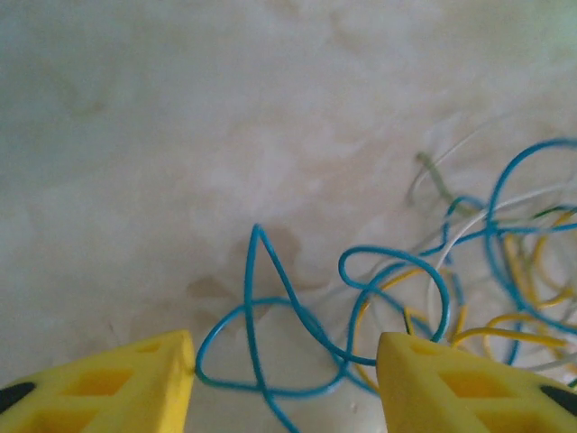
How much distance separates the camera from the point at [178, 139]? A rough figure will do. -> about 5 inches
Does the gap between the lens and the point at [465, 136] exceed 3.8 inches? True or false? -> true
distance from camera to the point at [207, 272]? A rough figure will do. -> about 4 inches
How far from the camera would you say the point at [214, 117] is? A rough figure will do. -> about 5 inches
